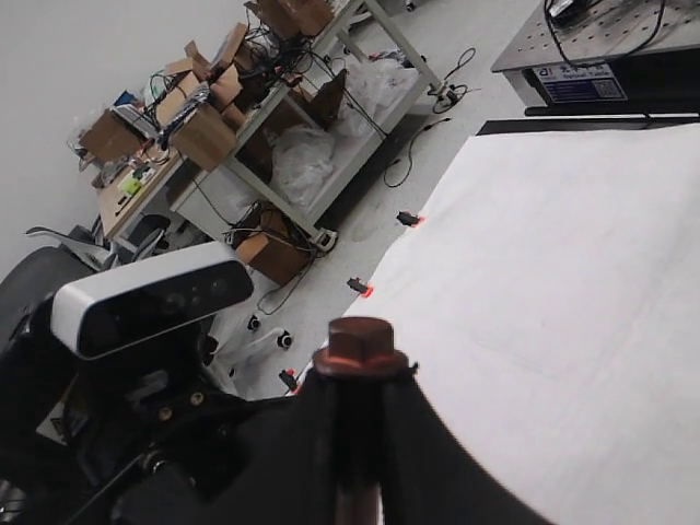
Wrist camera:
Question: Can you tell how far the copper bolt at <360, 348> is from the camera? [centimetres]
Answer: approx. 10 centimetres

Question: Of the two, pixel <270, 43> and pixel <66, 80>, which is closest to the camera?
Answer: pixel <270, 43>

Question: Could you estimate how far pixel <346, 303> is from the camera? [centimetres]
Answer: approx. 204 centimetres

